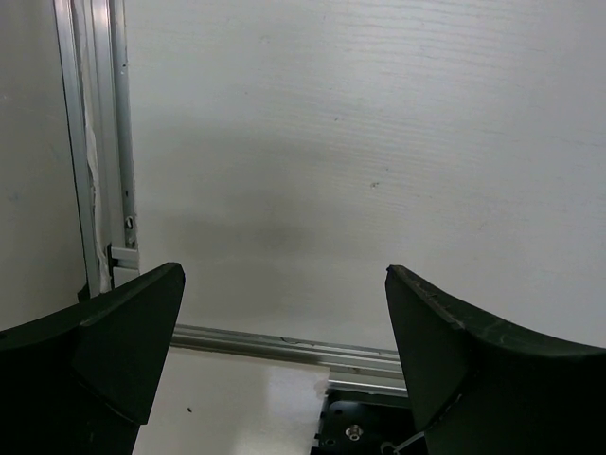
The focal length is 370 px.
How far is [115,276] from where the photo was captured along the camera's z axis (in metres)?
0.290

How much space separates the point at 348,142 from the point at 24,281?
23.0 cm

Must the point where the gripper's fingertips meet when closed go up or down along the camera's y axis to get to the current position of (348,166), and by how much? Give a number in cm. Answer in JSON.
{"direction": "up", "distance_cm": 5.7}

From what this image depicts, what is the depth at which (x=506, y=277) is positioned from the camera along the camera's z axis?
0.859 feet

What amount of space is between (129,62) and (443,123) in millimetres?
185

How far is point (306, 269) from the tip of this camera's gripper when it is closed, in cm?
11.6

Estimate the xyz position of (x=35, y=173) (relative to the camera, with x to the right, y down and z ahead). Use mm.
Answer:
(-170, -37, 240)

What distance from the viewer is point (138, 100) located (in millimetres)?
219

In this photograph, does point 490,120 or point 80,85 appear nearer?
point 490,120

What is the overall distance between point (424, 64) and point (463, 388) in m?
0.180

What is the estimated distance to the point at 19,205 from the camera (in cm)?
23.0

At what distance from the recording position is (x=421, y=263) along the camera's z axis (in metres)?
0.259

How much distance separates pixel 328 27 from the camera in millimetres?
198

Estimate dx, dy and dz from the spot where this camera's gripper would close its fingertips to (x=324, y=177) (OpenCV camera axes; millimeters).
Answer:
(23, -50, 85)

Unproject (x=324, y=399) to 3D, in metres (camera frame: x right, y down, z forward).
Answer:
(0.024, 0.143, 0.314)

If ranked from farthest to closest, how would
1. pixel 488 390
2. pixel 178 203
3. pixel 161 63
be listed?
pixel 178 203, pixel 161 63, pixel 488 390

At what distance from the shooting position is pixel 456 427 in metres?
0.084

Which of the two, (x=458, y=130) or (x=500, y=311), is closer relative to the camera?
(x=458, y=130)

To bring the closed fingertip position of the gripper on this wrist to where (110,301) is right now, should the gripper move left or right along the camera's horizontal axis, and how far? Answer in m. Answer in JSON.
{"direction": "left", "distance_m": 0.046}

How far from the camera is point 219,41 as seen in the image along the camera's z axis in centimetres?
20.2

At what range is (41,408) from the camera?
70 millimetres

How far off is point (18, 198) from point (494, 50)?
0.960ft

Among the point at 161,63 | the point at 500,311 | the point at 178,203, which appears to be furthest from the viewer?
the point at 500,311

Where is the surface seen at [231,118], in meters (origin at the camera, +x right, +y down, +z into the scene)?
(-0.038, -0.066, 0.220)

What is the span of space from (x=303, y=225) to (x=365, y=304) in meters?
0.079

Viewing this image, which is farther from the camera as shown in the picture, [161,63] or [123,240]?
[123,240]

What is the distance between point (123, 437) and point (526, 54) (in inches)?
9.90
